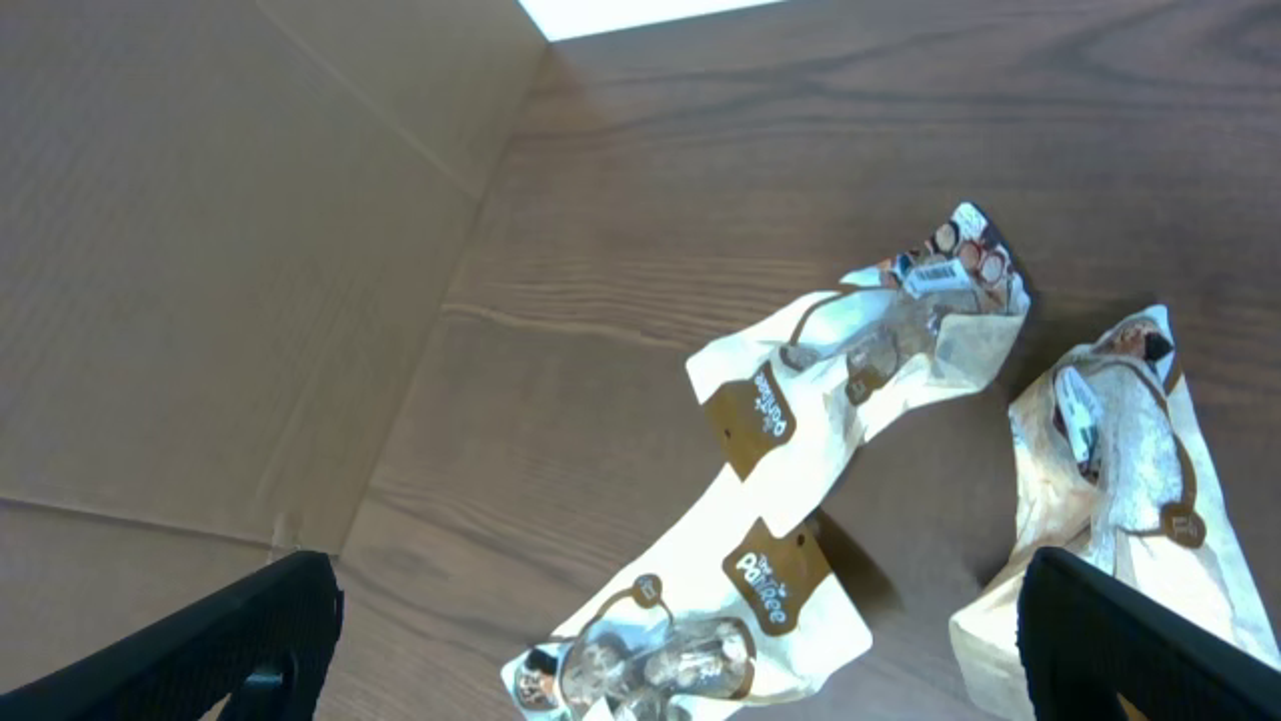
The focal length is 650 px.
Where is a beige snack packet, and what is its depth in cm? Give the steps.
Pixel: (891, 343)
Edge pixels: (725, 450), (1022, 285)
Apparent span = √((1022 − 725)² + (450 − 285)²) = 340 px
Real span ≈ 20.7 cm
Depth = focal length × real span / apparent span = 650 × 20.7 / 340 = 39.6 cm
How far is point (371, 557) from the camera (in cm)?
58.3
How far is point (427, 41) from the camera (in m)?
0.629
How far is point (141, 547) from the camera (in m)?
0.473
